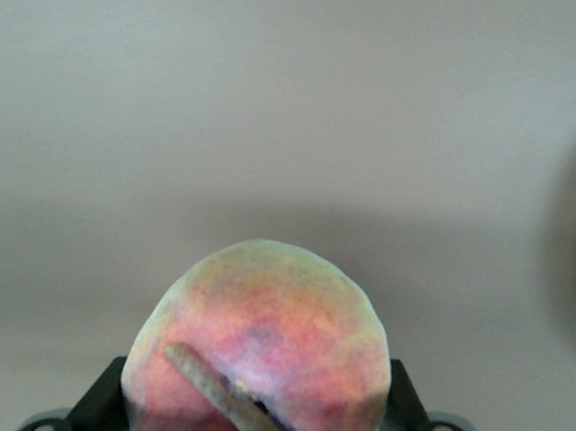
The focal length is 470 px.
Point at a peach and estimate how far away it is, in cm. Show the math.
Location: (288, 330)
Endpoints: (124, 367), (389, 367)
Apparent span = 389 − 124 = 265 px
True span ≈ 7.4 cm
Depth = focal length × true span ÷ apparent span = 470 × 7.4 ÷ 265 = 13.1 cm
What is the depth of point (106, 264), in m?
0.29
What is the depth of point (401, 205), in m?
0.31
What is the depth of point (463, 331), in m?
0.33
